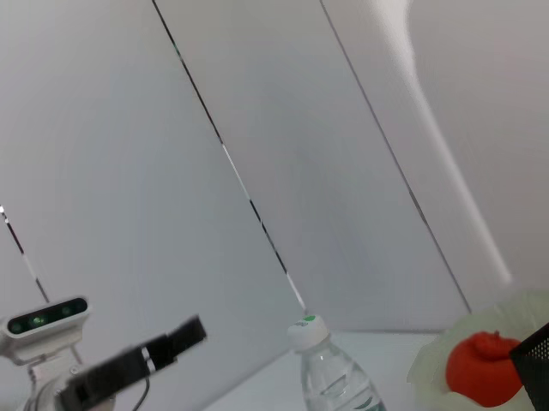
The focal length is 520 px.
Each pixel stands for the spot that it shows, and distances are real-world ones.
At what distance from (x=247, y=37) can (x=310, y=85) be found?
154 millimetres

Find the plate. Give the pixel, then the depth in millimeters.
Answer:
(432, 364), 542 millimeters

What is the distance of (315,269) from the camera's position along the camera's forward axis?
94.6 cm

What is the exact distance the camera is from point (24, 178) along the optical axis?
84.9 cm

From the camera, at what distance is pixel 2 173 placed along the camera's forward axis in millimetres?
836

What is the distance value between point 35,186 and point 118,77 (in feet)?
0.803

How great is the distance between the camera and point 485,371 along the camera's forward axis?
48.5 cm

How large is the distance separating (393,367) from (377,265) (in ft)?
0.526

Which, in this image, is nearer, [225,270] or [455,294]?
[455,294]

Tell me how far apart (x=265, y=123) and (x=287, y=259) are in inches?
10.76

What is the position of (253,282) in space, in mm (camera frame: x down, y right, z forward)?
(147, -52, 997)

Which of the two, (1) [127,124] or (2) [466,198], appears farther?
(1) [127,124]

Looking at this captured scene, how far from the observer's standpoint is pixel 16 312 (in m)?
0.816

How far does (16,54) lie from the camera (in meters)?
0.872

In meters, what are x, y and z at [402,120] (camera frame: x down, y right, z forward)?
(-0.110, 0.155, 0.660)

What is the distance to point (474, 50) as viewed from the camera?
552mm

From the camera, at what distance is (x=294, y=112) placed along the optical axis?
0.821 m

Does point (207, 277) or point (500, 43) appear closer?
point (500, 43)
